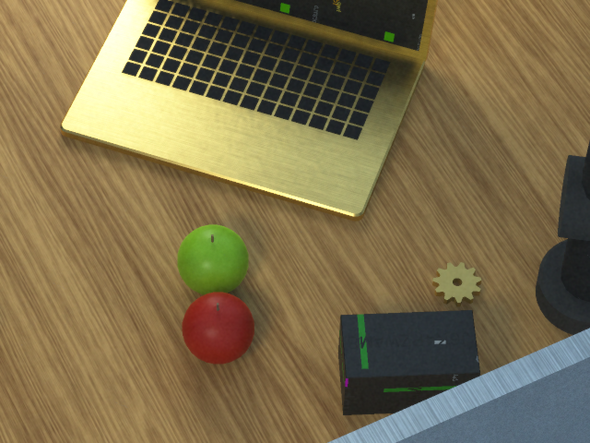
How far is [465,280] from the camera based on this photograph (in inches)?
81.94

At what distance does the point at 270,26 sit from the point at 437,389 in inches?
19.60

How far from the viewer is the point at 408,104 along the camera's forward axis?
2213 mm

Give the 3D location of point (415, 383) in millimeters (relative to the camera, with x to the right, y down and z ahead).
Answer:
(112, 151, 1956)

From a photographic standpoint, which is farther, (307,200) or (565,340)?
(307,200)

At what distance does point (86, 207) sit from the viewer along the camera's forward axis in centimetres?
213.5

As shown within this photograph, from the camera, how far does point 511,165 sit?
2175 mm

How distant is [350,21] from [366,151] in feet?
0.526

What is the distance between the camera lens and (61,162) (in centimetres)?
216.7

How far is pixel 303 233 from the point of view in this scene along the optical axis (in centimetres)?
212.0

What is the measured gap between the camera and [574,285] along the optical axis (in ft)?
6.650

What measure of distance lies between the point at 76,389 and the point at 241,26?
473 mm

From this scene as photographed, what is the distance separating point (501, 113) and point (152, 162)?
1.217ft

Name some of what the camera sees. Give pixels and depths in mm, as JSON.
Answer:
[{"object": "laptop", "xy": [259, 92], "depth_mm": 2209}, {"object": "gear", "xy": [454, 291], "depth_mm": 2073}]

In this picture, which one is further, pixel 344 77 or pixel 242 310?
pixel 344 77

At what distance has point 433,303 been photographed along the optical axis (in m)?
2.074

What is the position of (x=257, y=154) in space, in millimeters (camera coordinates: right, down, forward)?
(-38, -69, 2162)
